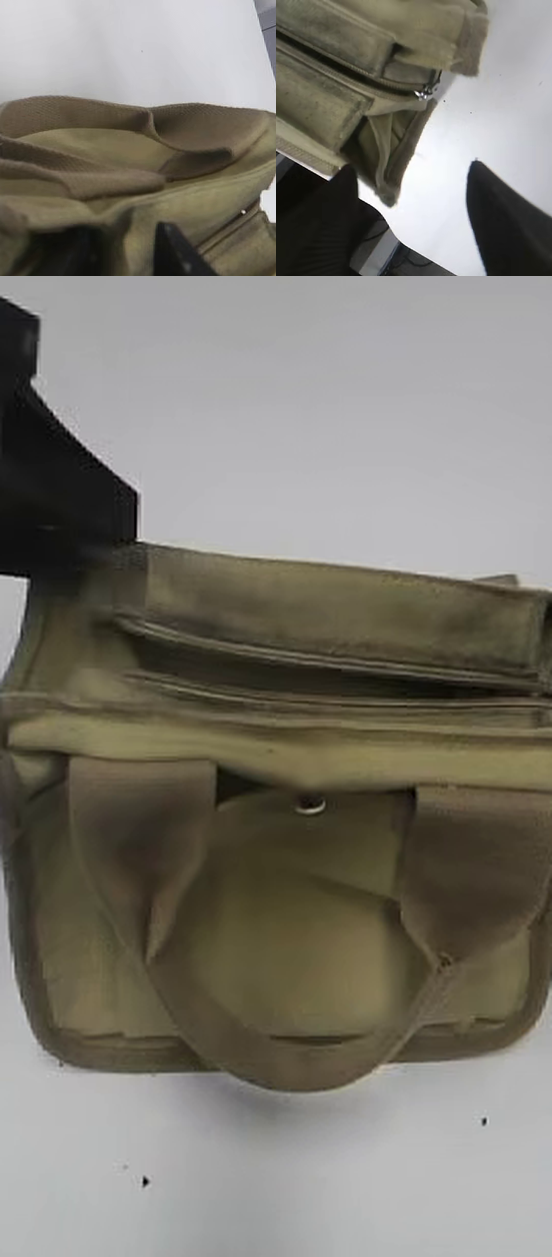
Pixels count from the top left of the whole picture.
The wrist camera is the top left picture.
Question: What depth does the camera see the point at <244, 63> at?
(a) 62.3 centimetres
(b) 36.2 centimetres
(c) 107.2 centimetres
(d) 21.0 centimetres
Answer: a

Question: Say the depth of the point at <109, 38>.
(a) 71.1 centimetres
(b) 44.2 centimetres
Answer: b

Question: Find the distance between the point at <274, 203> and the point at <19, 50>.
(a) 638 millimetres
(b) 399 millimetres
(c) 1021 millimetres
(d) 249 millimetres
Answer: b

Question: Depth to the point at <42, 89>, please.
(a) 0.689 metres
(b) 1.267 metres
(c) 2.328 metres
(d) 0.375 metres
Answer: d

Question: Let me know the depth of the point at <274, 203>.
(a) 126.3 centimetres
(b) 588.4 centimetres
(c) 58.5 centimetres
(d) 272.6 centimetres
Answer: c

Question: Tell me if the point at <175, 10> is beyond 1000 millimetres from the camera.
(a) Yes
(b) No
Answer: b

